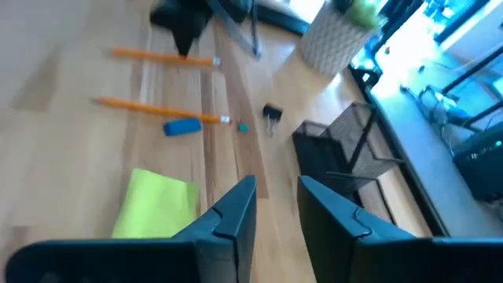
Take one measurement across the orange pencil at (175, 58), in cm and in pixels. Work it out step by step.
Physical span ~ 16.9 cm
Edge pixels: (112, 51), (219, 63)
Apparent span = sqrt((219 - 112)**2 + (63 - 51)**2) = 108 px
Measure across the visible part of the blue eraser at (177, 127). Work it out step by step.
Physical span ~ 5.0 cm
Edge pixels: (164, 130), (201, 123)
Apparent span = sqrt((201 - 164)**2 + (130 - 123)**2) = 38 px
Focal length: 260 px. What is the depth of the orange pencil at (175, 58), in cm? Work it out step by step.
Distance from the camera = focal length * physical span / apparent span = 260 * 16.9 / 108 = 40.7 cm
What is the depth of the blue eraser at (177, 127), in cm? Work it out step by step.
Distance from the camera = focal length * physical span / apparent span = 260 * 5.0 / 38 = 34.2 cm
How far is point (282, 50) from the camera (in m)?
0.582
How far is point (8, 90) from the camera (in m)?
0.280
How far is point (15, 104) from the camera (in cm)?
27.4
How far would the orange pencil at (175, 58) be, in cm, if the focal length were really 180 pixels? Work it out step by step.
Distance from the camera = focal length * physical span / apparent span = 180 * 16.9 / 108 = 28.2 cm
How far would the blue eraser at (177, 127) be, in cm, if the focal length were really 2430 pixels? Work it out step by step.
Distance from the camera = focal length * physical span / apparent span = 2430 * 5.0 / 38 = 319.7 cm
